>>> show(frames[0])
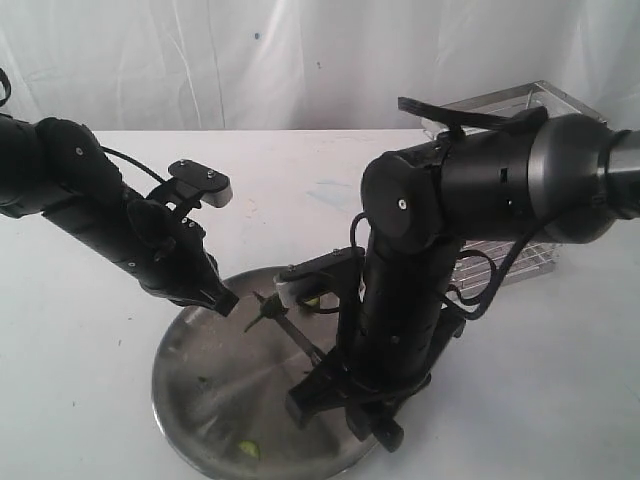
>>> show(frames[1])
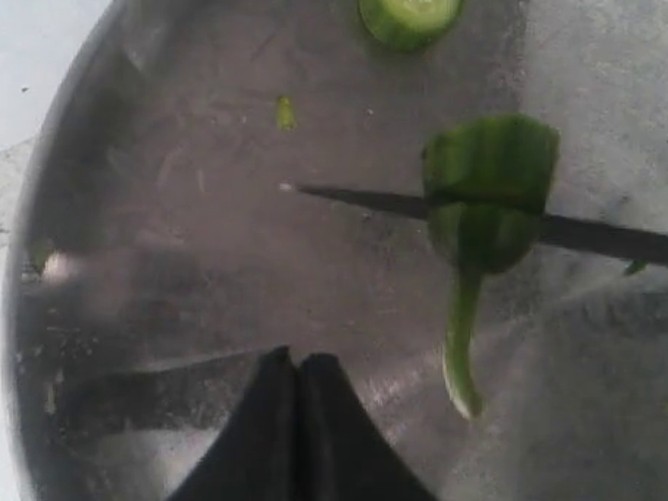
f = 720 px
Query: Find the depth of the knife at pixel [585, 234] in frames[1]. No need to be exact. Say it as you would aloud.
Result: twenty centimetres
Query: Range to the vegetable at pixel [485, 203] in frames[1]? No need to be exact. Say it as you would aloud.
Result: nineteen centimetres
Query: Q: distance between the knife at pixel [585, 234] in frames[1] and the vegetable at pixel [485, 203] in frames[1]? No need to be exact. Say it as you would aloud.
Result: three centimetres
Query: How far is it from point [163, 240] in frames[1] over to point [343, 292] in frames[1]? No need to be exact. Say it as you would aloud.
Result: five centimetres
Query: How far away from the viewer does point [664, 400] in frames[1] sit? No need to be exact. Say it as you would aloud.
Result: twenty centimetres
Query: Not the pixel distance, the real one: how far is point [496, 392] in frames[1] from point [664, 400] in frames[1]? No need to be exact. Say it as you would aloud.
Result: five centimetres
